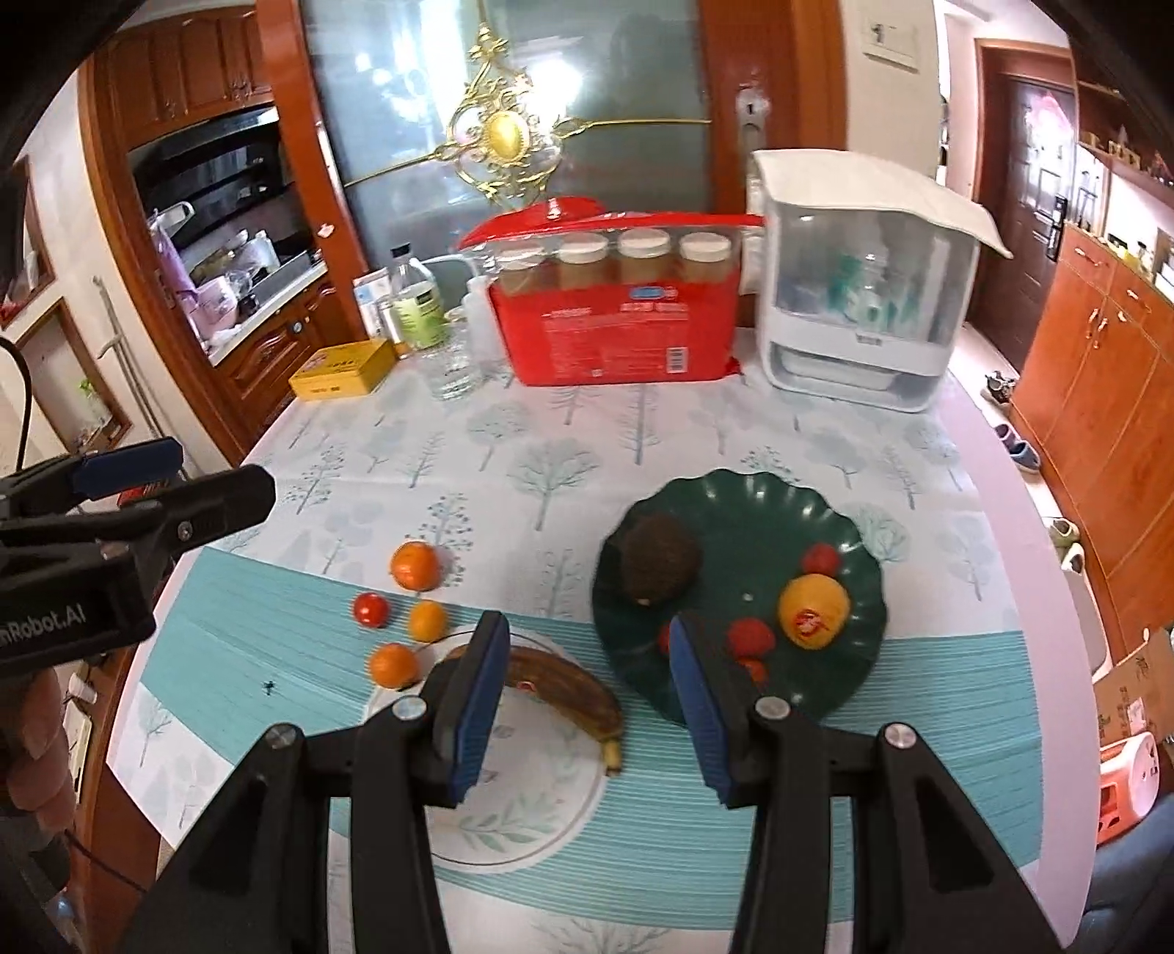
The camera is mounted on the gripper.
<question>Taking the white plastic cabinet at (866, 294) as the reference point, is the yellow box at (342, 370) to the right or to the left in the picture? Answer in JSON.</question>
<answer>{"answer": "left"}</answer>
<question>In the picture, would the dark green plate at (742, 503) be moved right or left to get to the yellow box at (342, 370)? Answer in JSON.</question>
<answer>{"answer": "left"}</answer>
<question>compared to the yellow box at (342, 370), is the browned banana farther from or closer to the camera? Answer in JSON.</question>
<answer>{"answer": "closer"}</answer>
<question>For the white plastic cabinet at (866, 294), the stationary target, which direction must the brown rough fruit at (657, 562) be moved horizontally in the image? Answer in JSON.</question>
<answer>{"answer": "right"}</answer>
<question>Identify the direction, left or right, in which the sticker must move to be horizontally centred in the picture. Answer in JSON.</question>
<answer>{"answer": "left"}</answer>
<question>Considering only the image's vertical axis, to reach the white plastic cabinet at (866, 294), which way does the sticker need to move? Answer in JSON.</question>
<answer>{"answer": "up"}</answer>
